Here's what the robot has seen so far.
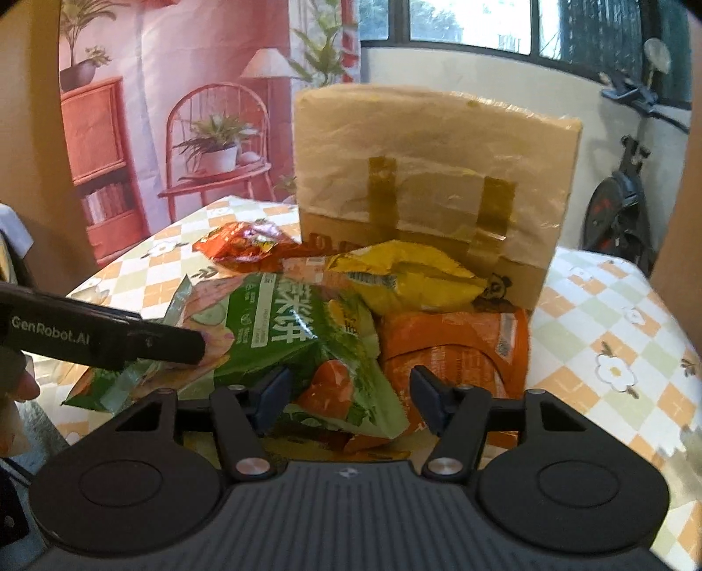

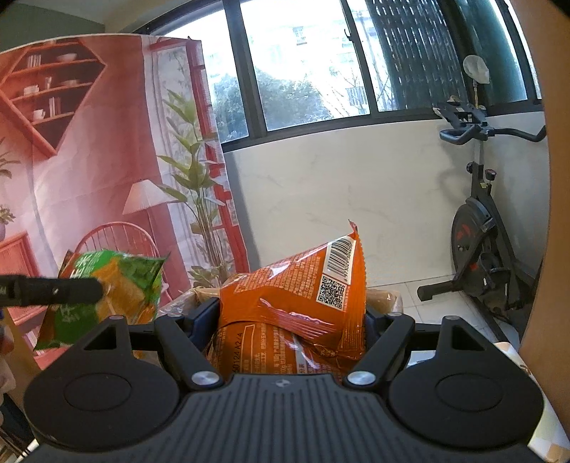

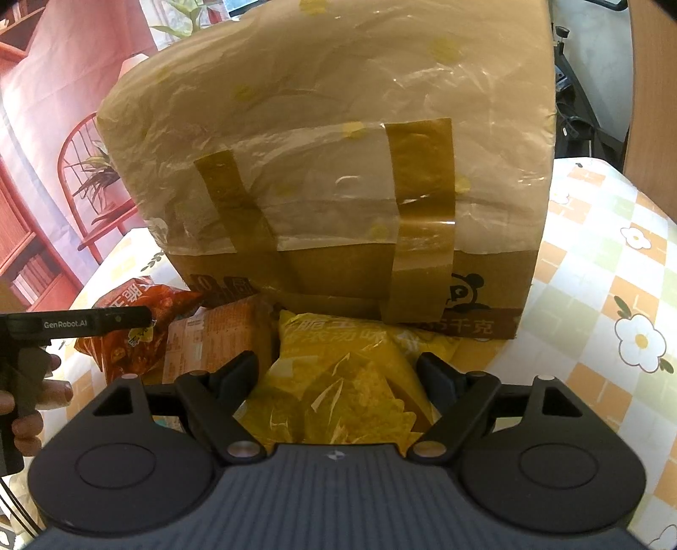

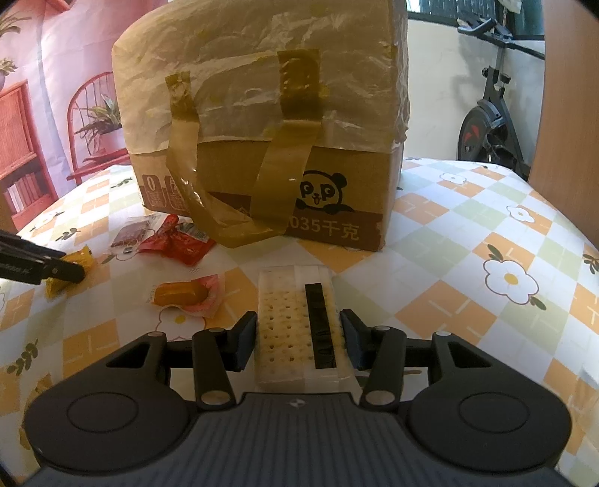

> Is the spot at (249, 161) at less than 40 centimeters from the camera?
yep
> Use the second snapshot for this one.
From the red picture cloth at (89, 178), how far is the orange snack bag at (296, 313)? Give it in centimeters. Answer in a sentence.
The distance is about 110 centimeters.
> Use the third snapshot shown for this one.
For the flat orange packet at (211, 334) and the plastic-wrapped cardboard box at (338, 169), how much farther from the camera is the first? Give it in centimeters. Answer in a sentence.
I'd say 6 centimeters.
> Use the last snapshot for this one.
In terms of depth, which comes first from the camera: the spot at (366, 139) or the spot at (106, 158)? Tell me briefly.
the spot at (366, 139)
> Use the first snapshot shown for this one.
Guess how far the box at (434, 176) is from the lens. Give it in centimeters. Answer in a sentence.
The depth is 27 centimeters.
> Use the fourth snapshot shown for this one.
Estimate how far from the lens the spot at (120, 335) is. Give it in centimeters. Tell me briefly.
17 centimeters from the camera.
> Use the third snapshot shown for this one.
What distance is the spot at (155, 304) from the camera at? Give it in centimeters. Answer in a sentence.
It's 25 centimeters away.
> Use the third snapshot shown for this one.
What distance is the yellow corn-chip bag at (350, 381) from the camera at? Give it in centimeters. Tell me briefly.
11 centimeters.
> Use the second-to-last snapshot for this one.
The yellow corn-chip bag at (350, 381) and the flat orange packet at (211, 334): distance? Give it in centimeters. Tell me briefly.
Estimated: 13 centimeters.
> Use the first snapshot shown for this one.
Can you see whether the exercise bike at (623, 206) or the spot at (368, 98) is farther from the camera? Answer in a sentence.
That would be the exercise bike at (623, 206).
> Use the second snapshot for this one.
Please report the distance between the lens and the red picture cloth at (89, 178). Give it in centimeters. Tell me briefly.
Close to 84 centimeters.
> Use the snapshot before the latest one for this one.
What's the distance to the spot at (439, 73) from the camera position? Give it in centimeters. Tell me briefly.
Close to 10 centimeters.
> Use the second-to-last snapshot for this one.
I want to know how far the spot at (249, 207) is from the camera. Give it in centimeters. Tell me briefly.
Close to 18 centimeters.
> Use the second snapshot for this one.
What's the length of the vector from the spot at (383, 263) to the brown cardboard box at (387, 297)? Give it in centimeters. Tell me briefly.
About 140 centimeters apart.
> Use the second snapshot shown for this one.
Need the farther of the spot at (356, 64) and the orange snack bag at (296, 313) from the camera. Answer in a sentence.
It would be the spot at (356, 64).
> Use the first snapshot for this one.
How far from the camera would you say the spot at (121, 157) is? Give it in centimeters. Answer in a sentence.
I'd estimate 79 centimeters.
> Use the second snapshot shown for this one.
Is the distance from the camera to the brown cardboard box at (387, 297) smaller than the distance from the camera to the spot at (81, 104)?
yep
